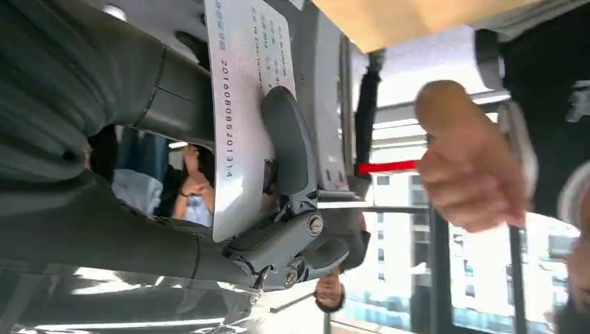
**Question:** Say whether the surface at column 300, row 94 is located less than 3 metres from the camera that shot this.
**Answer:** yes

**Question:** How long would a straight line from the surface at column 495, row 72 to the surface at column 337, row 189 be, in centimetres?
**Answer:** 69.8 centimetres

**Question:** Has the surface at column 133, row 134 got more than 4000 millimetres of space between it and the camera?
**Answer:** no

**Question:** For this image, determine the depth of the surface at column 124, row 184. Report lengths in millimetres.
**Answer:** 2009 millimetres

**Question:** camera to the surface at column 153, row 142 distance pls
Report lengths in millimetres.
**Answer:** 2123 millimetres

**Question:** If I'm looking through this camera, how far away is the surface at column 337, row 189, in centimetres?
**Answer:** 129.3 centimetres

